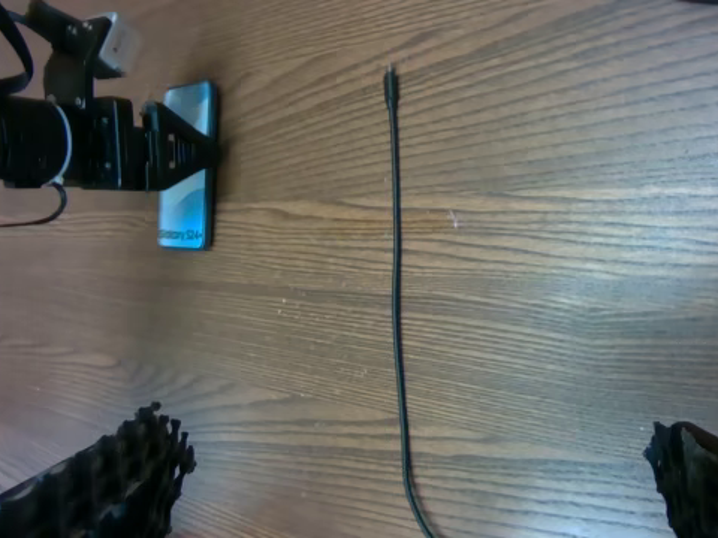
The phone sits 44 cm from the gripper's fingertips.
